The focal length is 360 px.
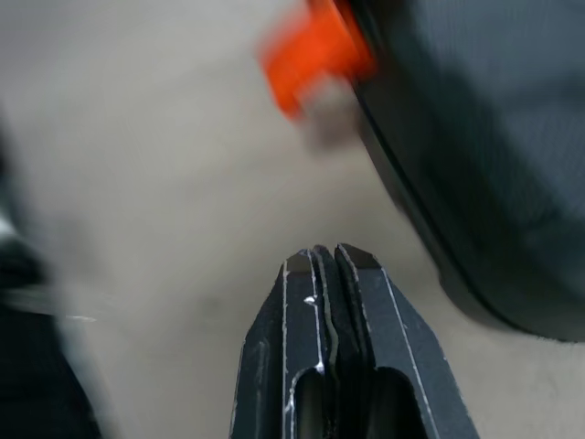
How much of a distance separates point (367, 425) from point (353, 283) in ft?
0.08

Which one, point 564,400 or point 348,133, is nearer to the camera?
point 564,400

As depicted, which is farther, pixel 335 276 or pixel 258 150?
pixel 258 150

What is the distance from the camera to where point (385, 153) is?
0.15 meters

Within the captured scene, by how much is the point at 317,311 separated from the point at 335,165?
0.10 m

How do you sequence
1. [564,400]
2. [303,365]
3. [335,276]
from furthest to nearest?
[564,400]
[335,276]
[303,365]

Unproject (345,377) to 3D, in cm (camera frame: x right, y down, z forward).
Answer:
(1.0, 2.7, 6.2)

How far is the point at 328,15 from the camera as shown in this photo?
0.12 m

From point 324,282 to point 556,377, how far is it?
0.330 feet

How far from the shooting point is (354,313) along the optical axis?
6.7 centimetres

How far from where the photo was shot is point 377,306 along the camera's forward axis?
6.6 cm

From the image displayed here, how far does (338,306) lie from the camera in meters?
0.07

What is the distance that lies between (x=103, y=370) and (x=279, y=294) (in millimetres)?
103

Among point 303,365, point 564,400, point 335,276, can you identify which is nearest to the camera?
point 303,365

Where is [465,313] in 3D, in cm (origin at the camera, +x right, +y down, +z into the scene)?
(6.3, 3.3, 12.8)

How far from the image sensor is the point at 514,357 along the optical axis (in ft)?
0.40

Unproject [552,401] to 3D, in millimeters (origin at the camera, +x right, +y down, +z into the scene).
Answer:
(86, 59, 118)

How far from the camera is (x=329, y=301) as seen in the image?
0.07m

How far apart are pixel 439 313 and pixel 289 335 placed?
0.289 ft

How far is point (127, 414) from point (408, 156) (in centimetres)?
13.7

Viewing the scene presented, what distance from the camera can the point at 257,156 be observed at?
155 millimetres

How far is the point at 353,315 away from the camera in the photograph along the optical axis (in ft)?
0.22
